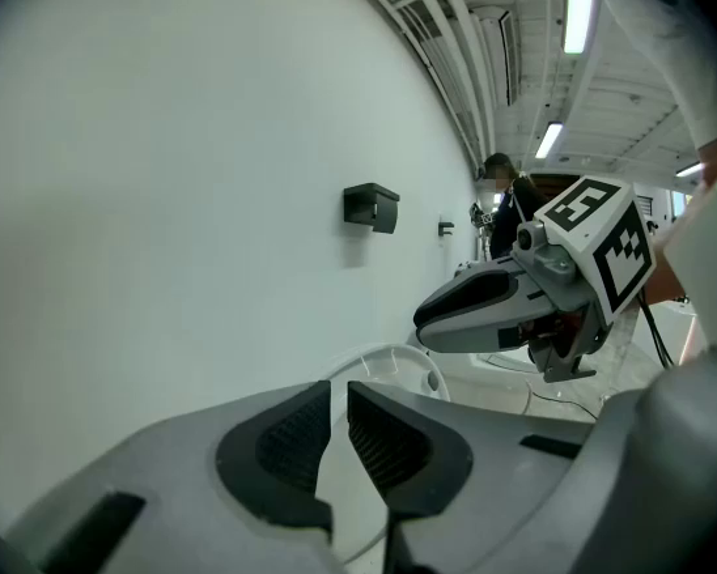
What's the camera depth reading for the small black box located at (369,205)? Roughly is fine.
About 529 mm

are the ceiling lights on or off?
on

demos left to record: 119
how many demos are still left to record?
119 demos

How much distance separates the camera from pixel (258,232)? Roughly is fine.
About 365 mm

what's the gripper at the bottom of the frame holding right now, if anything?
nothing

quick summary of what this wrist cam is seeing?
A gripper faces a plain white wall with dark holders mounted on it, with a second gripper carrying a black-and-white marker cube on the right and a person in the background.

